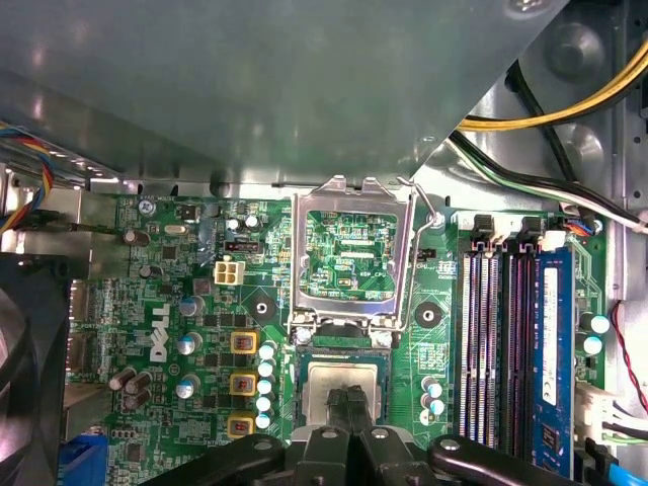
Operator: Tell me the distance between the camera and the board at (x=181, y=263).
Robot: 18.5 centimeters.
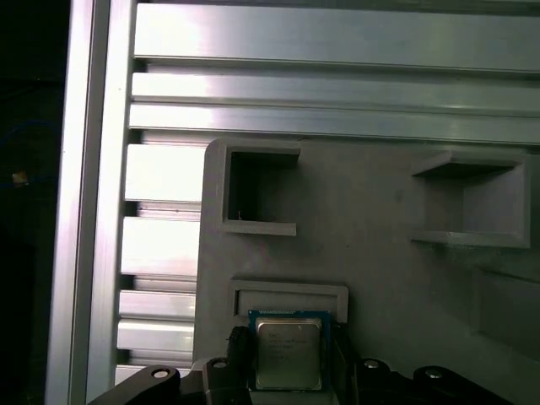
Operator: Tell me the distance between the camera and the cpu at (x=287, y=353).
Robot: 14.6 centimeters.
